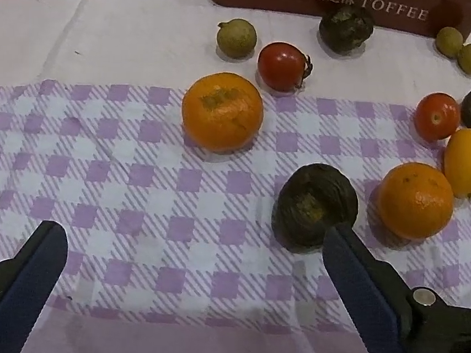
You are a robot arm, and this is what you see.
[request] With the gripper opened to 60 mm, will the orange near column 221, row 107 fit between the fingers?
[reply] yes
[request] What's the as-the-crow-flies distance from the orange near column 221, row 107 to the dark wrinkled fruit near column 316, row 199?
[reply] 63 mm
